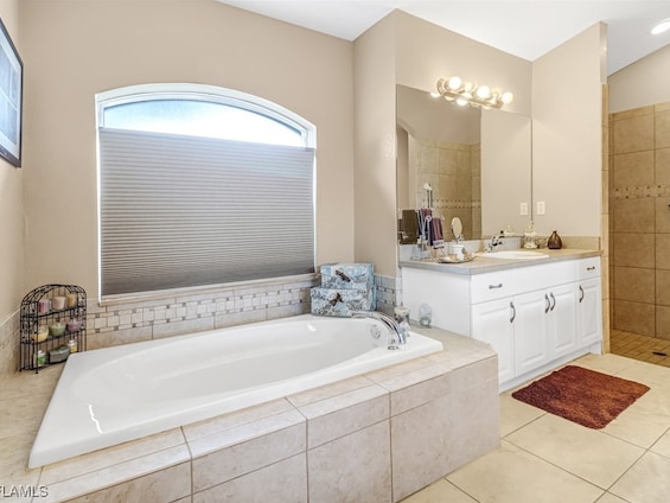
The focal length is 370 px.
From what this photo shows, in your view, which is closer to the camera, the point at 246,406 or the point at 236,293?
the point at 246,406

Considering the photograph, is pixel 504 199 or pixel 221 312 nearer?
pixel 221 312

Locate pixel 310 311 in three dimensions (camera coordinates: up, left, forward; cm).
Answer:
(-43, 18, 264)

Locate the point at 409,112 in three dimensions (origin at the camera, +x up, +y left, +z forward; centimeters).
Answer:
(95, -51, 250)

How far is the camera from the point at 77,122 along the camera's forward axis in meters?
1.96

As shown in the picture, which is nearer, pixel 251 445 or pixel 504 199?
pixel 251 445

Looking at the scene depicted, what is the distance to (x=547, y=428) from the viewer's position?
196 centimetres

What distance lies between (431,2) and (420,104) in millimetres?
621

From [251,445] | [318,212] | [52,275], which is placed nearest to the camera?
[251,445]

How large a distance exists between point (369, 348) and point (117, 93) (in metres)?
2.03

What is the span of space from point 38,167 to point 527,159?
3.54 m

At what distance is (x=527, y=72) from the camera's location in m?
3.26

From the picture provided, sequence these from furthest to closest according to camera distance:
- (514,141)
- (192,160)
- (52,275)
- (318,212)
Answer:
(514,141) > (318,212) > (192,160) > (52,275)

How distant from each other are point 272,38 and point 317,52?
1.13ft

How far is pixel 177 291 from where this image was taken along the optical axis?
87.3 inches

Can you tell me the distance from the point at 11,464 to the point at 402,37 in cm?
282

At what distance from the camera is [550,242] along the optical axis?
10.2ft

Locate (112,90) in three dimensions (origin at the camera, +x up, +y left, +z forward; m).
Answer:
(0.87, 1.21, 2.03)

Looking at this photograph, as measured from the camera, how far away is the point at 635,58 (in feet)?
11.0

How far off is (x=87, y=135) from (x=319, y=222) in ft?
4.78

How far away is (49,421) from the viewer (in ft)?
3.92

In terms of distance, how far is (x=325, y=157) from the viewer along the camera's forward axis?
270 cm

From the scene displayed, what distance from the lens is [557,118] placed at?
10.2 ft
